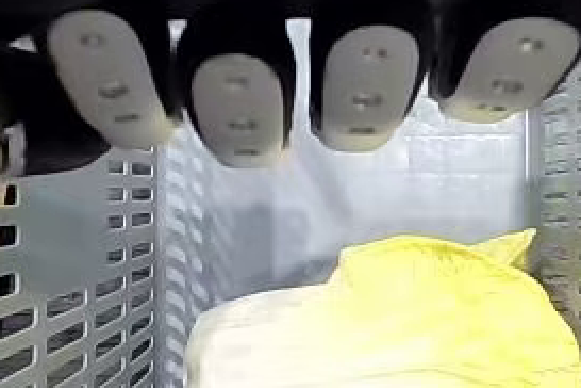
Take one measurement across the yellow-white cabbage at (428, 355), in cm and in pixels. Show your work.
Physical size ≈ 20.2 cm
Endpoints: (187, 367), (580, 348)
Size in the image = √((580 − 187)² + (367 − 348)²) = 393 px
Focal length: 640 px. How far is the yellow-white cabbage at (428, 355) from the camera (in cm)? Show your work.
Distance = focal length × physical size / size in the image = 640 × 20.2 / 393 = 32.9 cm
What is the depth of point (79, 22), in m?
0.08
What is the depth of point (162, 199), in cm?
40.4
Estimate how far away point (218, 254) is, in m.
0.41
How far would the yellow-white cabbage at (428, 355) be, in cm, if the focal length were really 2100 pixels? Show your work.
Distance = focal length × physical size / size in the image = 2100 × 20.2 / 393 = 107.9 cm
